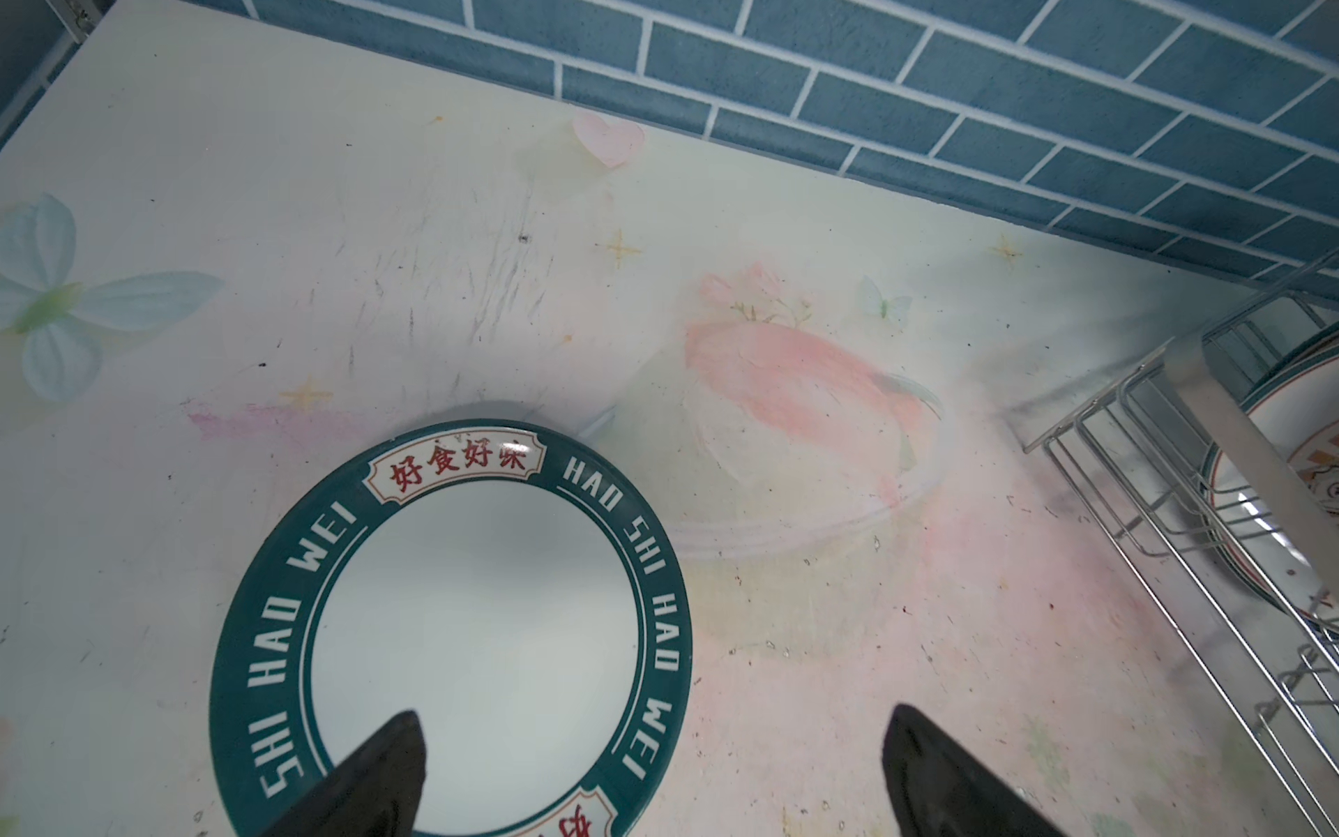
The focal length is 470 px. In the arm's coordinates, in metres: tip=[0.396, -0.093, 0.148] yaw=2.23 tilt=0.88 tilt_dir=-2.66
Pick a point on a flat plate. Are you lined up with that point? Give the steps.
Flat plate: at (472, 615)
Where the gripper would land, going straight down: (584, 696)
Gap right in the image ≈ -0.051 m
Gap up in the image ≈ 0.032 m
Image right, in the arm's axes = (cos(yaw), sin(yaw)) = (cos(2.23), sin(2.23)) = (-0.612, 0.790)
Image up, in the arm's axes = (-sin(yaw), cos(yaw)) = (-0.790, -0.612)
Move = gap right × image right + gap up × image up = -0.051 × (-0.612, 0.790) + 0.032 × (-0.790, -0.612) = (0.006, -0.060) m
Target = tip + move = (0.396, -0.093) + (0.006, -0.060) = (0.402, -0.153) m
Length of the move = √(0.006² + (-0.060)²) = 0.060 m
Lined up (within 0.02 m)? 0.060 ≥ 0.02, so no
